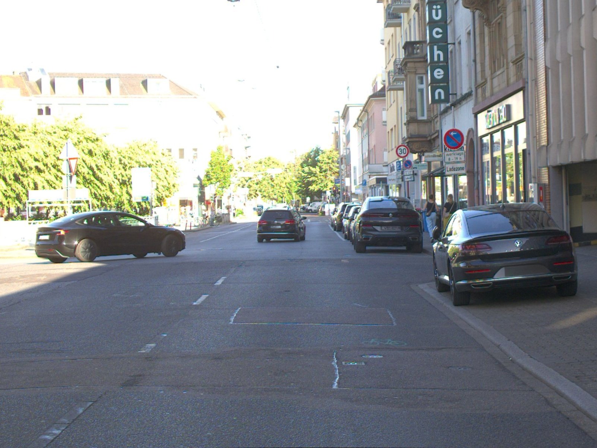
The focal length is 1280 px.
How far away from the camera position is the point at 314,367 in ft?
40.0

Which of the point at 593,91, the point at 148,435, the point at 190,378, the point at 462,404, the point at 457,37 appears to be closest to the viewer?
the point at 148,435

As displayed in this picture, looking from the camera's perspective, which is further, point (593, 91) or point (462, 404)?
point (593, 91)

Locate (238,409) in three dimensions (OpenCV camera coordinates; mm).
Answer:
(-447, 1389, 9648)

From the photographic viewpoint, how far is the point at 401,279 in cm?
2536

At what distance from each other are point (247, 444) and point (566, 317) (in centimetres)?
893

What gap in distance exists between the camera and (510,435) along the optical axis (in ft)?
28.8

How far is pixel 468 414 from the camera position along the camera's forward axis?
9635 millimetres

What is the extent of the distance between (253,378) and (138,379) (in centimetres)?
102

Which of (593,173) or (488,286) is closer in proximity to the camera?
(488,286)

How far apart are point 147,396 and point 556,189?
2388 centimetres

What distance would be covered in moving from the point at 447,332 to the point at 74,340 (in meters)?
4.45

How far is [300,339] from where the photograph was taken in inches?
575

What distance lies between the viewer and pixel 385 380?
37.2 feet

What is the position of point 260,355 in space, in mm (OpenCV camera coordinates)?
(-388, 1333, 13010)

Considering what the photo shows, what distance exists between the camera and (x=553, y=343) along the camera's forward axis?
1385 cm

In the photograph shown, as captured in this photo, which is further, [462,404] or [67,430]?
[462,404]

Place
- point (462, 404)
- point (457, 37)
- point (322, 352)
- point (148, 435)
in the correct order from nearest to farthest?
point (148, 435), point (462, 404), point (322, 352), point (457, 37)

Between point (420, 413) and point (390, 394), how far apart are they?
91 centimetres

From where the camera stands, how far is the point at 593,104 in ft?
93.7

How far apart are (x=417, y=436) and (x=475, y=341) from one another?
19.9 feet

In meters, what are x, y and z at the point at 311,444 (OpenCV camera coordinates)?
(0.09, 1.43, 8.34)

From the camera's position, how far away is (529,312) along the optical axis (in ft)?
57.2
